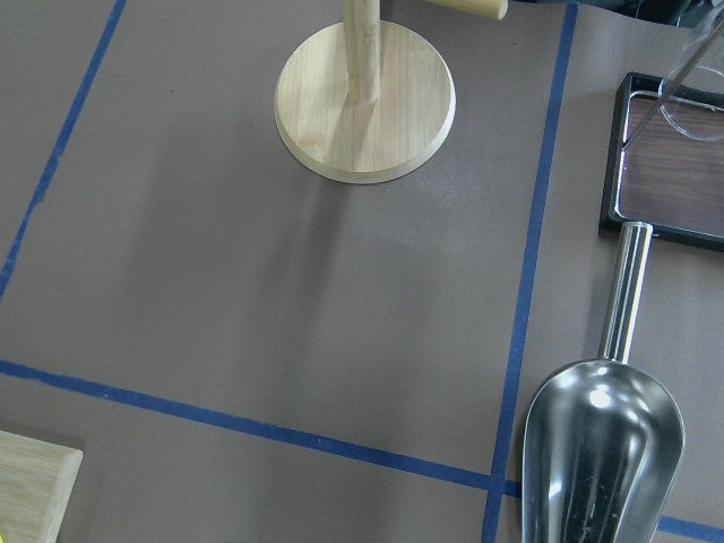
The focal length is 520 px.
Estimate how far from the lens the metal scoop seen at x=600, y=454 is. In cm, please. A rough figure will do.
About 34cm
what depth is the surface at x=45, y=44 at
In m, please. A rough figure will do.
About 0.47m
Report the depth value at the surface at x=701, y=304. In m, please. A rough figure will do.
About 0.39m
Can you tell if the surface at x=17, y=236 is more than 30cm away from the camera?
Yes
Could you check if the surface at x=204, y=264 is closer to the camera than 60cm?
Yes
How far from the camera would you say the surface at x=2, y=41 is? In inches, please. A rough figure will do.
About 19in
